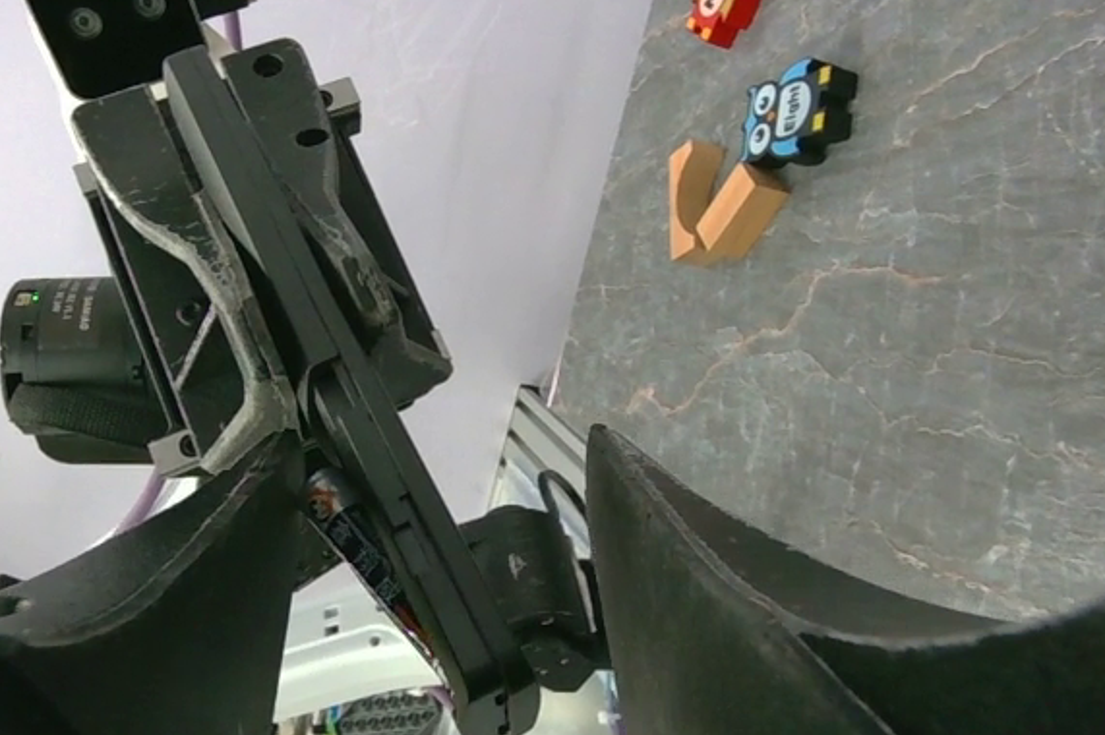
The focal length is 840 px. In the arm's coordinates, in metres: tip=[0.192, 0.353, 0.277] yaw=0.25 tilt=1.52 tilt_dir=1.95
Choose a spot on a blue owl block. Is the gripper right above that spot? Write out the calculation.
Blue owl block: pixel (796, 109)
Going straight down, the gripper lands at: (444, 448)
Offset right in the image ≈ -0.101 m (measured in the arm's xy plane; from this camera angle, the point appears right of the landing spot)
Offset up in the image ≈ 0.280 m
Image right, in the arm's axes = (cos(yaw), sin(yaw)) = (cos(0.25), sin(0.25)) = (0.969, 0.247)
Image up, in the arm's axes = (-sin(yaw), cos(yaw)) = (-0.247, 0.969)
Move = offset right * image right + offset up * image up = -0.101 * (0.969, 0.247) + 0.280 * (-0.247, 0.969) = (-0.167, 0.246) m
Goal = tip + move = (0.192, 0.353) + (-0.167, 0.246) = (0.025, 0.599) m
Length of the move = sqrt((-0.167)^2 + 0.246^2) = 0.297 m
Lined up (within 0.02 m)? 0.297 >= 0.02, so no
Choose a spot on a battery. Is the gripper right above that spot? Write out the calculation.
Battery: pixel (357, 534)
Going straight down, the gripper lands at: (444, 448)
Offset right in the image ≈ 0.001 m
Offset up in the image ≈ -0.019 m
Image right, in the arm's axes = (cos(yaw), sin(yaw)) = (cos(0.25), sin(0.25)) = (0.969, 0.247)
Image up, in the arm's axes = (-sin(yaw), cos(yaw)) = (-0.247, 0.969)
Move = offset right * image right + offset up * image up = 0.001 * (0.969, 0.247) + (-0.019) * (-0.247, 0.969) = (0.006, -0.018) m
Goal = tip + move = (0.192, 0.353) + (0.006, -0.018) = (0.198, 0.335) m
Length of the move = sqrt(0.006^2 + (-0.018)^2) = 0.019 m
Lined up (within 0.02 m)? 0.019 < 0.02, so yes
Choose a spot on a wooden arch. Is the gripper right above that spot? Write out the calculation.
Wooden arch: pixel (691, 169)
Going straight down, the gripper lands at: (444, 448)
Offset right in the image ≈ -0.189 m (measured in the arm's xy plane; from this camera angle, the point appears right of the landing spot)
Offset up in the image ≈ 0.312 m
Image right, in the arm's axes = (cos(yaw), sin(yaw)) = (cos(0.25), sin(0.25)) = (0.969, 0.247)
Image up, in the arm's axes = (-sin(yaw), cos(yaw)) = (-0.247, 0.969)
Move = offset right * image right + offset up * image up = -0.189 * (0.969, 0.247) + 0.312 * (-0.247, 0.969) = (-0.260, 0.256) m
Goal = tip + move = (0.192, 0.353) + (-0.260, 0.256) = (-0.068, 0.609) m
Length of the move = sqrt((-0.260)^2 + 0.256^2) = 0.365 m
Lined up (within 0.02 m)? 0.365 >= 0.02, so no
